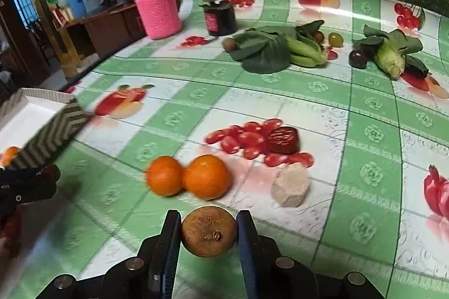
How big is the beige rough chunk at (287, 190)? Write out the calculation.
Actual size ≈ 3.1 cm
Edges: (281, 206), (299, 163)
Size in pixels = √((299 − 281)² + (206 − 163)²) = 47 px
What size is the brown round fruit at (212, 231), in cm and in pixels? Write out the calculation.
Actual size ≈ 2.6 cm
Edges: (182, 231), (237, 231)
Size in pixels = 237 − 182 = 55 px
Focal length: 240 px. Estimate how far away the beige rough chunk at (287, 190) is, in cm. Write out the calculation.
Depth = focal length × actual size / size in pixels = 240 × 3.1 / 47 = 15.8 cm
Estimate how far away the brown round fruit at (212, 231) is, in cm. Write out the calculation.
Depth = focal length × actual size / size in pixels = 240 × 2.6 / 55 = 11.3 cm
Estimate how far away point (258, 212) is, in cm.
16.0
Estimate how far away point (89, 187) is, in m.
0.208
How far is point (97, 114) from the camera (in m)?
0.294
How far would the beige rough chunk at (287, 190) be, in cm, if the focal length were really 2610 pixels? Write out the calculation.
Depth = focal length × actual size / size in pixels = 2610 × 3.1 / 47 = 172.1 cm
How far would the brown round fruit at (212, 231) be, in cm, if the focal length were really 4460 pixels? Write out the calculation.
Depth = focal length × actual size / size in pixels = 4460 × 2.6 / 55 = 210.8 cm
